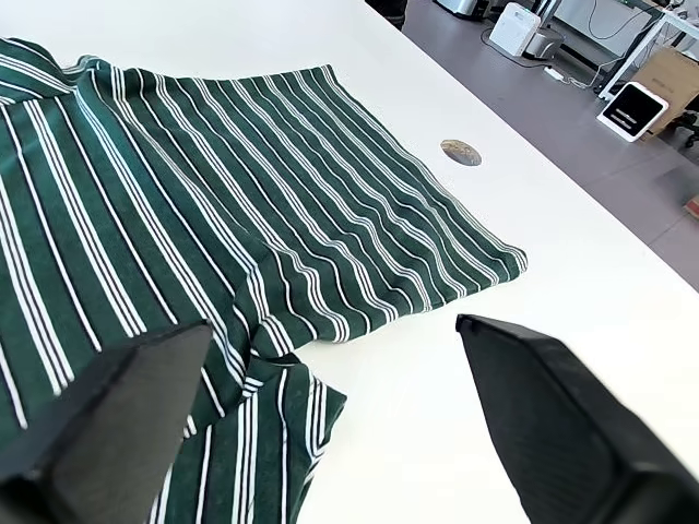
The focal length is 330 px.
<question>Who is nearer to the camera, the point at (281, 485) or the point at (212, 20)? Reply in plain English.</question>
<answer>It looks like the point at (281, 485) is nearer.</answer>
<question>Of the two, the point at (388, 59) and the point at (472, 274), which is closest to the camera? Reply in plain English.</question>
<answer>Pretty sure it's the point at (472, 274).</answer>
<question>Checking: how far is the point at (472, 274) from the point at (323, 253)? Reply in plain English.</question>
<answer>My estimate is 4.9 in.</answer>
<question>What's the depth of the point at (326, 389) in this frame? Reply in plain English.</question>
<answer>7.0 in.</answer>
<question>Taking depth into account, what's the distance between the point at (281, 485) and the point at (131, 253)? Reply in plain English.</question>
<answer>That's roughly 6.2 in.</answer>
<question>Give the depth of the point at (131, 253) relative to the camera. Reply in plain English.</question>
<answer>8.0 in, roughly.</answer>
